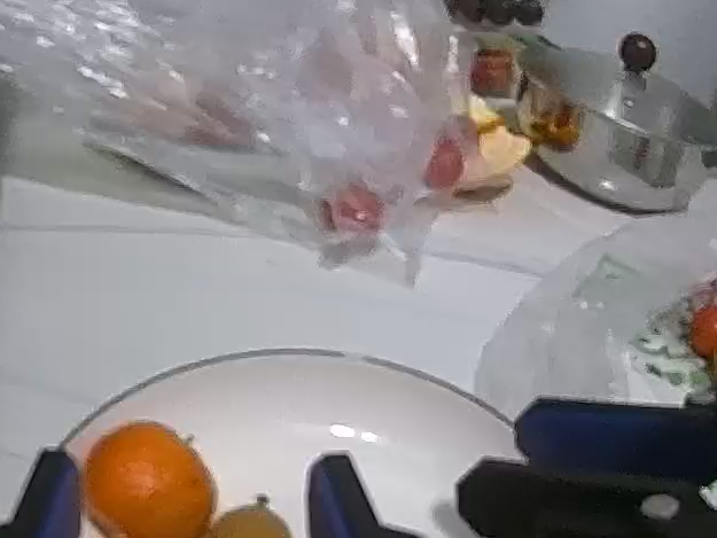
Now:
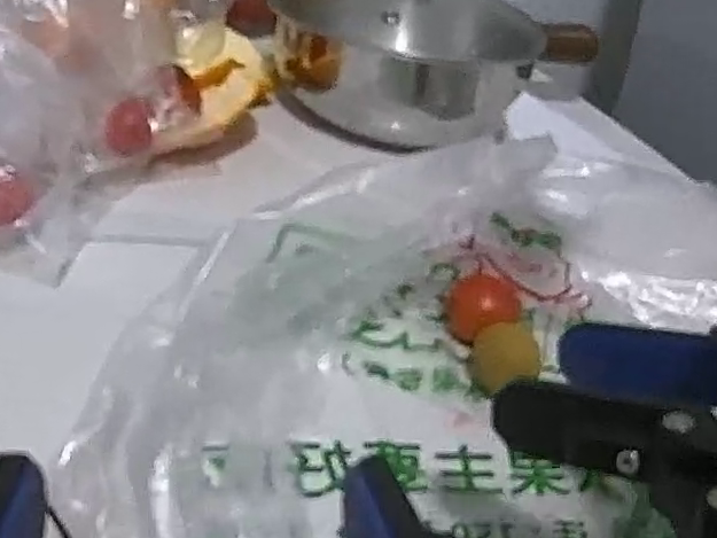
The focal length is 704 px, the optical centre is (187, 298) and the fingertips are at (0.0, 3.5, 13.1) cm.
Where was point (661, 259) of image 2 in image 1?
out of view
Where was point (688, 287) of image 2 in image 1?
out of view
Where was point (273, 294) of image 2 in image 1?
[601, 307]
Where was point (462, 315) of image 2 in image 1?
[702, 335]
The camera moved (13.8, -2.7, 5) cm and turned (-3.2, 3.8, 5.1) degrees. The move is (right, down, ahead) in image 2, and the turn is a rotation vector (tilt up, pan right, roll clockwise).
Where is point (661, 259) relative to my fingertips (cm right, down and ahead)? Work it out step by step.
Same point in image 1: out of view, so can't triangulate
Depth by eye ≈ 23.3 cm
Right of the camera ≈ 18.8 cm
Down from the camera ≈ -1.5 cm
Offset = (right, down, depth) - fingertips = (18.8, -1.5, 23.3) - (0.0, 3.5, 13.1) = (18.8, -5.0, 10.2) cm
Would closing now pinch that exact spot? no
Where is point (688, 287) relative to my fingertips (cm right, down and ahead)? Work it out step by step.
Same point in image 1: out of view, so can't triangulate
Depth by eye ≈ 23.0 cm
Right of the camera ≈ 20.1 cm
Down from the camera ≈ -0.5 cm
Offset = (right, down, depth) - fingertips = (20.1, -0.5, 23.0) - (0.0, 3.5, 13.1) = (20.1, -4.0, 9.9) cm
Would closing now pinch that exact spot? no
